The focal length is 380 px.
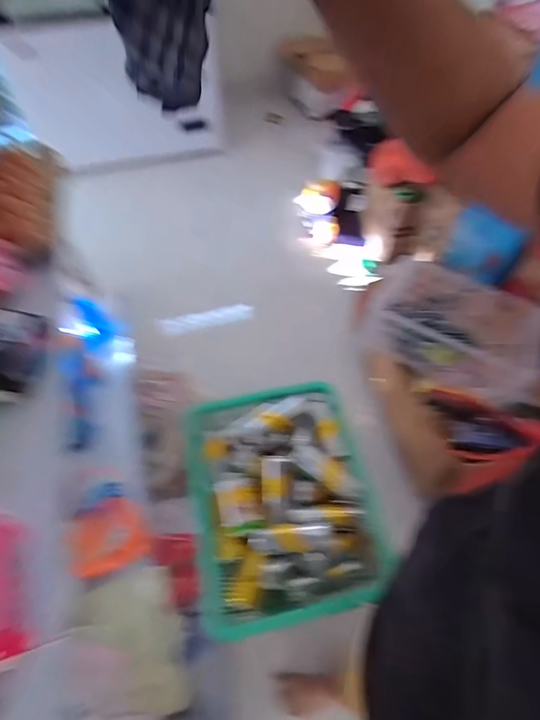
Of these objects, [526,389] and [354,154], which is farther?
[354,154]

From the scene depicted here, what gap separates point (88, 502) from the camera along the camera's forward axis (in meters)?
0.777

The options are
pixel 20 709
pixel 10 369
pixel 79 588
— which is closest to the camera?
pixel 10 369

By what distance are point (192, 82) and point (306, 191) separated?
1.924 meters

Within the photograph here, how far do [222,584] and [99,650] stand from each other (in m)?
0.230

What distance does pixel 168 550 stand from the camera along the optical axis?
40.53 inches

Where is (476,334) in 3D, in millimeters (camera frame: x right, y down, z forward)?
(675, -84, 1253)

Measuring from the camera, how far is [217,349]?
243.0cm

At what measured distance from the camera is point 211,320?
2.373 m

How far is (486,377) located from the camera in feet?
3.387

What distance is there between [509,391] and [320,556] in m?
0.689

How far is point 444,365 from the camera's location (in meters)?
1.052

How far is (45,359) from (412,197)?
1.478m

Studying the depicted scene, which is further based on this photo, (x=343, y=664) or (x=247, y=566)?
(x=343, y=664)

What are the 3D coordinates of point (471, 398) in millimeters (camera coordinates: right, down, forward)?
(563, 108, 1073)

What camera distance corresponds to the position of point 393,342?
1.060 meters

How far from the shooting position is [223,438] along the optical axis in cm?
85.9

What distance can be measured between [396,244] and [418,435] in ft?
3.124

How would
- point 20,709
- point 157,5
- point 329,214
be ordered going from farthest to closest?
point 329,214 > point 20,709 > point 157,5

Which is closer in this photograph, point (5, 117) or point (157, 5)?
point (157, 5)

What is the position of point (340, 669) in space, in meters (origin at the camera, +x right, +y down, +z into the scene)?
(0.191, 0.838, 1.038)

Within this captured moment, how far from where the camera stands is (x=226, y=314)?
8.164 ft

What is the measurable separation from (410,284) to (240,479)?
2.884ft
